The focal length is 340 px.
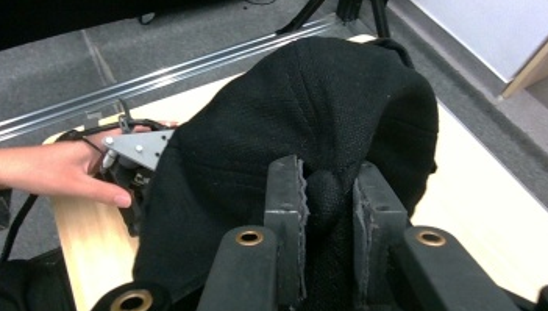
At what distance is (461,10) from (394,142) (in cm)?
159.1

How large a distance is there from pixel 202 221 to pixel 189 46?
147.4 centimetres

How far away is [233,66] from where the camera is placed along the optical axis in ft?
4.72

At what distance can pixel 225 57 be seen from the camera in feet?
4.78

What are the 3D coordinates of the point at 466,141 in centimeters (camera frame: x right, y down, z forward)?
(31.3, -2.3, 53.7)

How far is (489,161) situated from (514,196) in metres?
0.06

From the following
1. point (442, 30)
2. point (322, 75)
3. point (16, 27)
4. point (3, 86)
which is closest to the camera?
point (322, 75)

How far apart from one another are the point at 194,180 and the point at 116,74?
4.613ft

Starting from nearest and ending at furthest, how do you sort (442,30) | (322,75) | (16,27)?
1. (322,75)
2. (16,27)
3. (442,30)

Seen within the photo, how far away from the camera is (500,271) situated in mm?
424

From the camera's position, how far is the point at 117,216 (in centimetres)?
44.9

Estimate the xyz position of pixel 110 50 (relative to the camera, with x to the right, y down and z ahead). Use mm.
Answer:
(-682, -436, 1452)

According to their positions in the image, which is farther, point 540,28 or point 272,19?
point 272,19

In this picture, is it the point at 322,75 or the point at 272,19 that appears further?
the point at 272,19

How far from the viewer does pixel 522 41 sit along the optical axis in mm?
1249

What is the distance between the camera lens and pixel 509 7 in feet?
4.07

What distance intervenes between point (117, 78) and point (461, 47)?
1.47 meters

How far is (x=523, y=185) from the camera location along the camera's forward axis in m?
1.19

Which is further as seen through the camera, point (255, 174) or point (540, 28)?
point (540, 28)

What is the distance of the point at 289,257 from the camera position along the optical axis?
7.9cm

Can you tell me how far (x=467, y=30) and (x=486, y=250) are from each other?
1314 millimetres

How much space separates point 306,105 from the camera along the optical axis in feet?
0.36

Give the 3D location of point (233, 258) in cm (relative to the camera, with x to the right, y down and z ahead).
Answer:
(-0.8, 2.0, 6.5)
